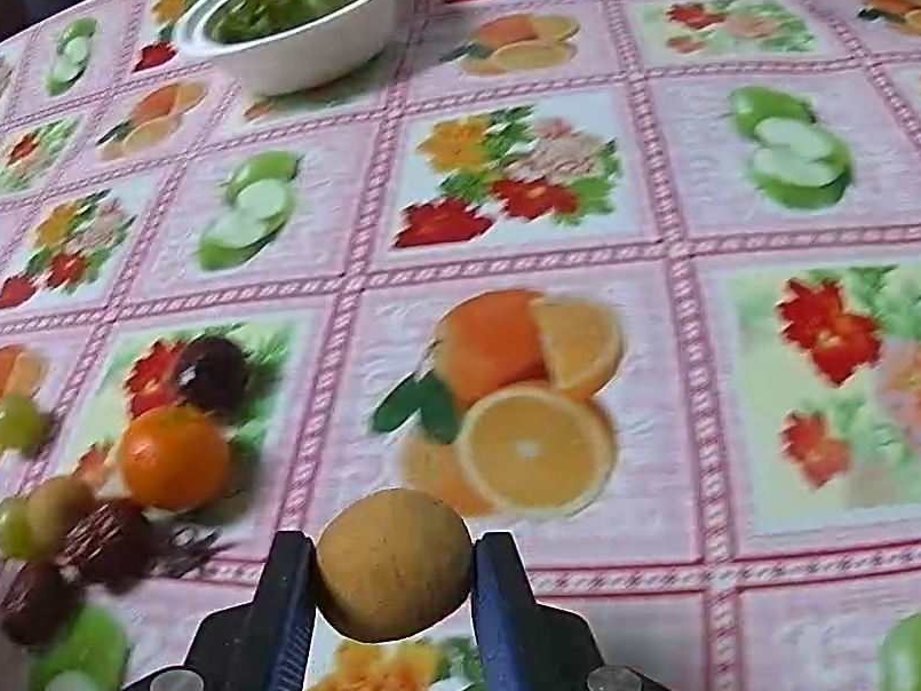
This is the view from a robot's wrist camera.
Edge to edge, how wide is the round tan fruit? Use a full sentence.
The real-world width of the round tan fruit is close to 26 mm.

